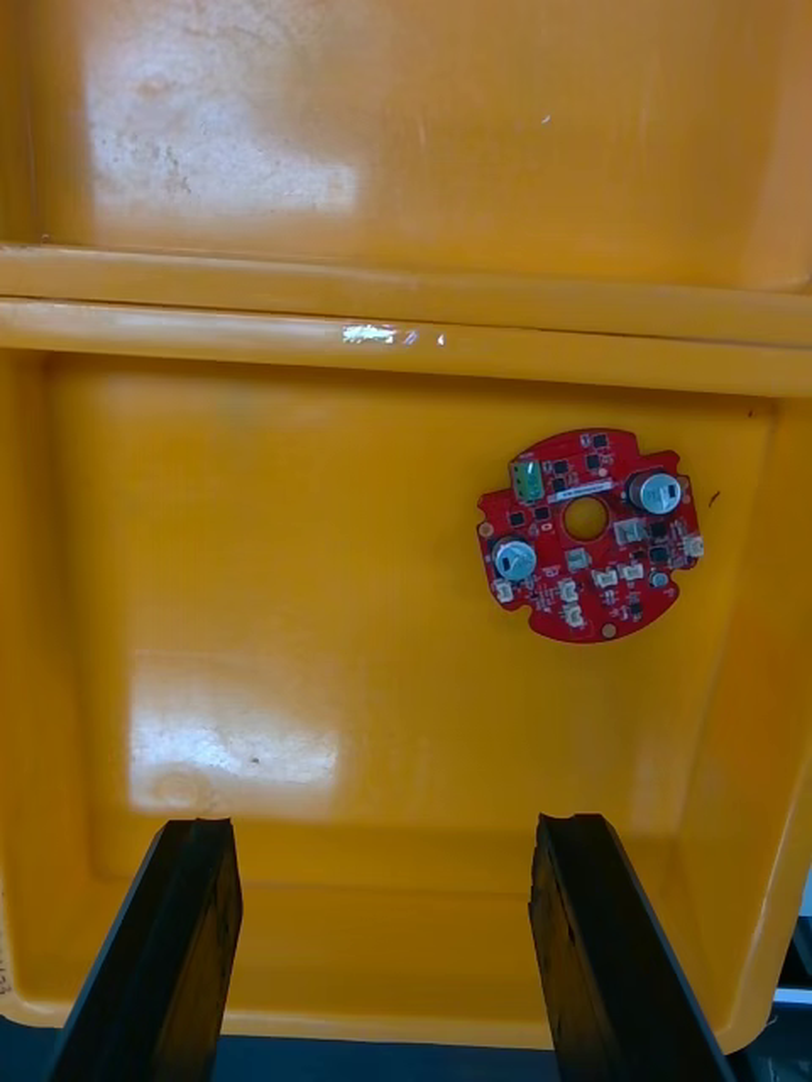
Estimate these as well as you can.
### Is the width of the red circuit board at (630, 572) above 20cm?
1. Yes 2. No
2. No

